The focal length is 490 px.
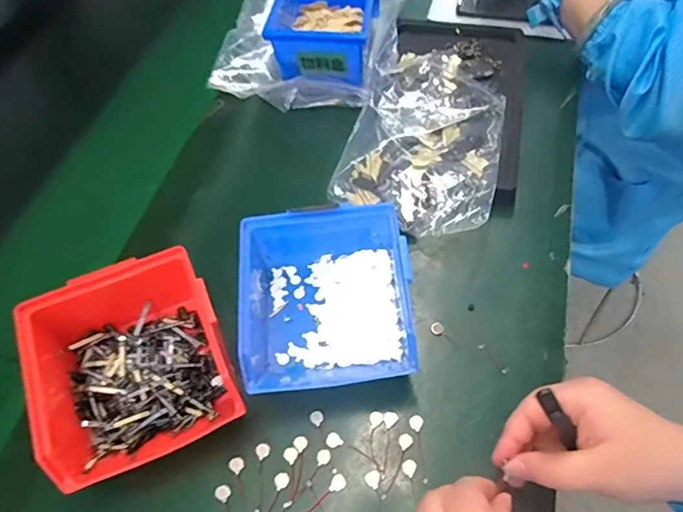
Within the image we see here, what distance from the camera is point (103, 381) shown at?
37.7 cm

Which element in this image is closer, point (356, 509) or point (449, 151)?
point (356, 509)

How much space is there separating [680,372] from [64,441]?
1.14 meters

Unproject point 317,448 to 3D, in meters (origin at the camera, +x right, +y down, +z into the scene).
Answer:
(-0.017, 0.139, 0.347)

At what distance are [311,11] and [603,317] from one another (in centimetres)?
97.3

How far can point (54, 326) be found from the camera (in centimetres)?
37.6

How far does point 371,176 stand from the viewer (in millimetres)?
459

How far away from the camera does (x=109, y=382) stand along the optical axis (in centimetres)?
37.5

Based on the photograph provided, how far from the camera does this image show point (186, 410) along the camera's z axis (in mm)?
357

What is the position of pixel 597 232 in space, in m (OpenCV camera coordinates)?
(0.412, -0.037, 0.758)

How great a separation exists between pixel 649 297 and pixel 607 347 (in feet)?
0.63

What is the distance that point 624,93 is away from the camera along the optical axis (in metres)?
0.49

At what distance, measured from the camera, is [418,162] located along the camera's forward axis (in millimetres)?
471

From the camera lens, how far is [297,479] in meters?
0.34

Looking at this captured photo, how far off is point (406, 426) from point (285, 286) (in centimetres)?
15.8

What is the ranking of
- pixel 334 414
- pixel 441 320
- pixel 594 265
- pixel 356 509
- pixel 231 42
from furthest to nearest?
pixel 594 265 → pixel 231 42 → pixel 441 320 → pixel 334 414 → pixel 356 509

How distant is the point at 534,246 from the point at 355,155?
184 millimetres

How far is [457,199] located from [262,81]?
0.902 feet

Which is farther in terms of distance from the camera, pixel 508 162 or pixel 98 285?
pixel 508 162

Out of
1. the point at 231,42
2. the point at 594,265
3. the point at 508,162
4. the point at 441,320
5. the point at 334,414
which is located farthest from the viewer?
the point at 594,265

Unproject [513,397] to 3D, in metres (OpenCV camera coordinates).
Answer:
(0.132, 0.108, 0.358)

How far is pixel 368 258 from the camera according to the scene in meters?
0.43

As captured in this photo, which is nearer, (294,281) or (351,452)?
(351,452)
